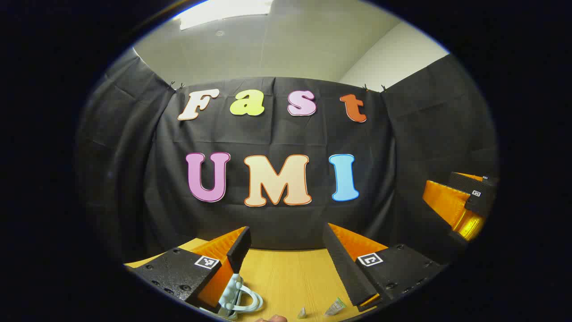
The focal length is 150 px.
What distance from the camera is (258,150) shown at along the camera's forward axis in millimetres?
689

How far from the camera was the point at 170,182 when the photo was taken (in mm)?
648

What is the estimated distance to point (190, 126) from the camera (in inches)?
27.47

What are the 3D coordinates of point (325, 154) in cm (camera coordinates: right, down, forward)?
(19.9, -4.7, 69.4)

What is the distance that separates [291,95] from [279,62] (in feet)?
5.328

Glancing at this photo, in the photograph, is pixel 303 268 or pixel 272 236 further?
pixel 272 236

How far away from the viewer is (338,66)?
160.1 cm

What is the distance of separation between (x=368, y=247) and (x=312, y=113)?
2.534 feet

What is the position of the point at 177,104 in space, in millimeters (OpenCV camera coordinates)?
(-780, -477, 728)

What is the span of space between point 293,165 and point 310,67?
80.87 inches

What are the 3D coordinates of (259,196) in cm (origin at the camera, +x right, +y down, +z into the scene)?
(-12.6, 18.1, 65.8)

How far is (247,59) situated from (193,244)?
8.497ft

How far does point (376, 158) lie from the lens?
713 millimetres

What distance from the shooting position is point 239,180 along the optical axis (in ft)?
2.182

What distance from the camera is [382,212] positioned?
25.74 inches

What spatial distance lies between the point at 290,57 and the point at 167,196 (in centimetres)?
236.9

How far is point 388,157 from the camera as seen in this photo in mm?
733

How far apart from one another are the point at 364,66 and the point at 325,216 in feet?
6.580

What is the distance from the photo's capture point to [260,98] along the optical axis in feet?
2.528

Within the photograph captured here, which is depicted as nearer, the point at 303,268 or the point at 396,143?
the point at 303,268
